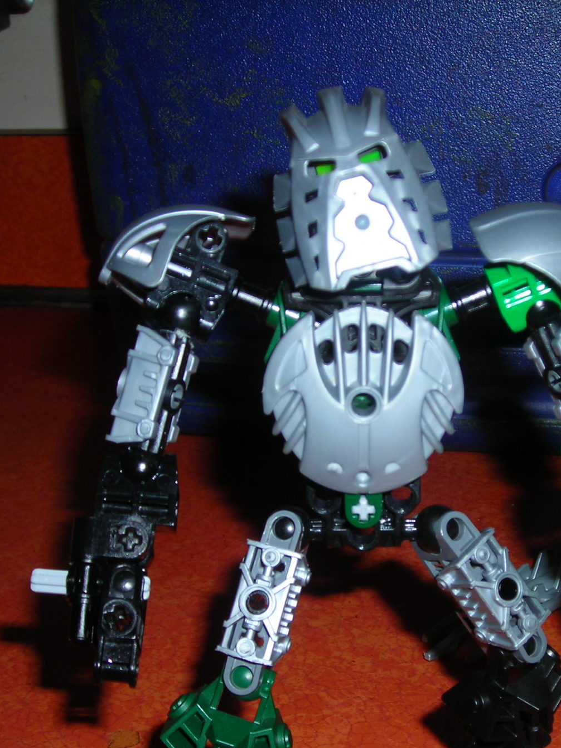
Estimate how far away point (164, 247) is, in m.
0.26
